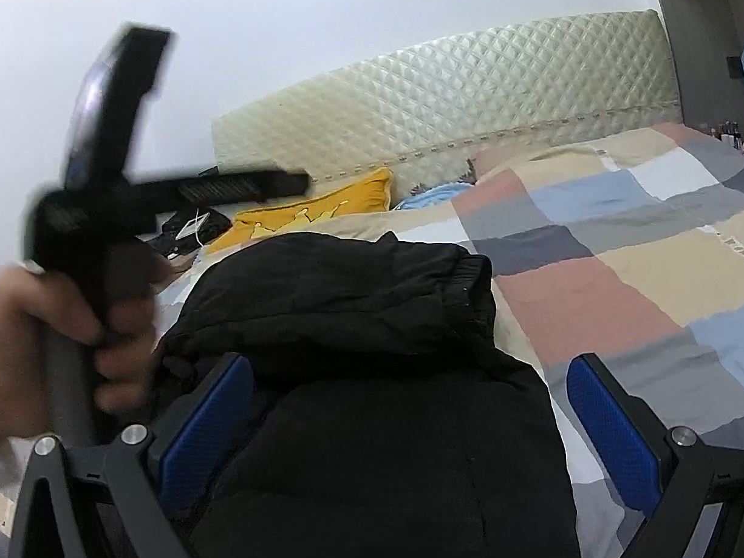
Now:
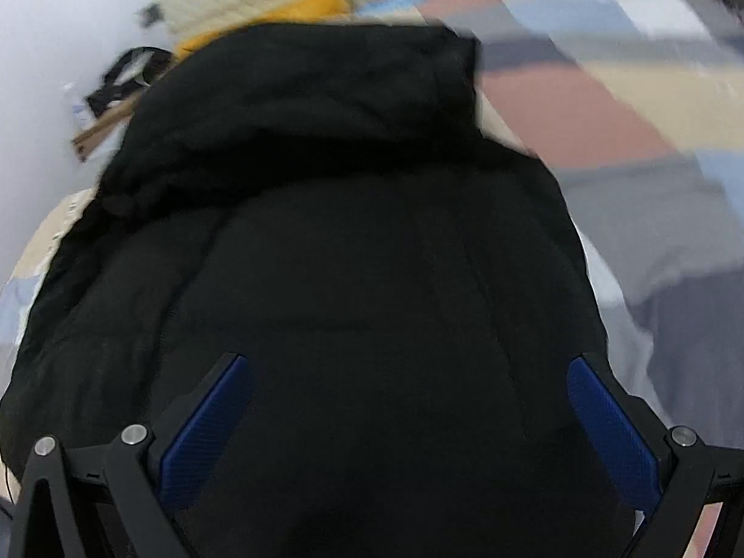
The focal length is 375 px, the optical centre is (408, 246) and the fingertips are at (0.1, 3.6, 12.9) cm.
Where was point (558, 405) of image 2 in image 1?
out of view
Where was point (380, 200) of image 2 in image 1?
[399, 402]
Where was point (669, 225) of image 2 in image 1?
[657, 405]
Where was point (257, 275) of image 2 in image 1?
[296, 454]
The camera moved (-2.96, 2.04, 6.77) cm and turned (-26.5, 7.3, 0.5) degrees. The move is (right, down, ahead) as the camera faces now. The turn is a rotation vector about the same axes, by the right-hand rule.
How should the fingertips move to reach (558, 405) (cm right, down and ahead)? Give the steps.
Match in image 1: out of view, so can't triangulate
Depth ≈ 15.0 cm
Right of the camera ≈ 6.8 cm
Down from the camera ≈ 7.2 cm
From the fingertips = (right, down, depth) - fingertips = (6.8, 7.2, 15.0) - (0.1, 3.6, 12.9) = (6.7, 3.6, 2.1) cm
Between the fingers? no
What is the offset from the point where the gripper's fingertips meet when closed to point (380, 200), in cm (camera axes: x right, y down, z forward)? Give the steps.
Match in image 1: (399, 402)
Lens distortion: small
Corrected for the turn = (399, 402) rotated by (26.5, -7.3, -0.5) degrees = (353, 221)
Disparity in x = 353 - 380 = -27 px
Pixels from centre = 353 - 408 = -55 px
Depth = (focal length * move right - pixels from centre * move ahead) / disparity = (375 * (-2.96) - (-55) * 6.77) / (-27) = (-1110 - (-372.35)) / (-27) = -737.65 / (-27) = 27.3 cm
Right of the camera = (x - centre x) * depth / focal length = (380 - 408) * 27.3 / 375 = -2.0 cm
Down from the camera = (y - centre y) * depth / focal length = (200 - 246) * 27.3 / 375 = -3.3 cm
From the fingertips = (right, down, depth) - fingertips = (-2.0, -3.3, 27.3) - (0.1, 3.6, 12.9) = (-2.1, -6.9, 14.4) cm
Between the fingers? no
